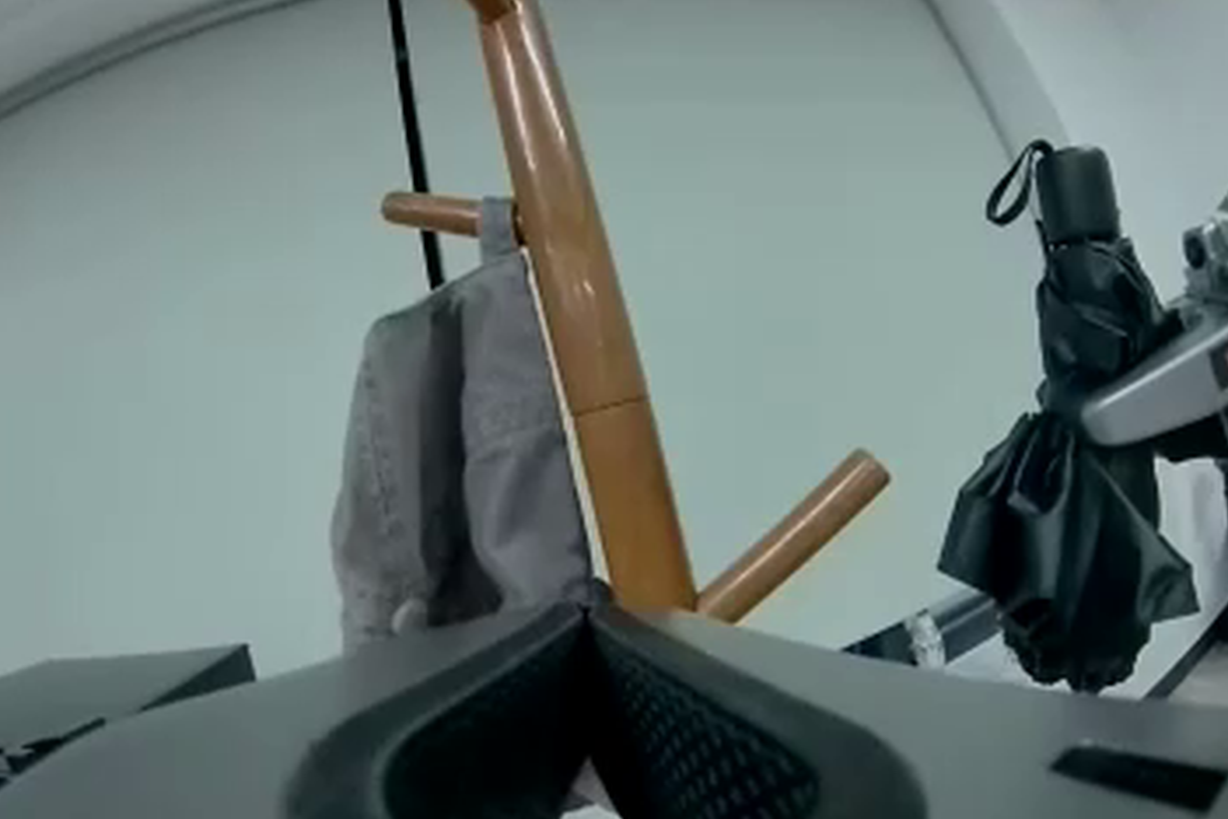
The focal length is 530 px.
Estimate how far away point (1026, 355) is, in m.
1.153
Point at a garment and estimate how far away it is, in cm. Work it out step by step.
Pixel: (460, 498)
Edge pixels: (349, 438), (554, 396)
Span in the image = √((554 - 349)² + (438 - 396)²) = 209 px
Real span ≈ 8.0 cm
Distance from the camera = focal length × real span / span in the image = 530 × 8.0 / 209 = 20.3 cm
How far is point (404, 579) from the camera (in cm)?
18.1
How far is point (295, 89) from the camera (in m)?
1.144
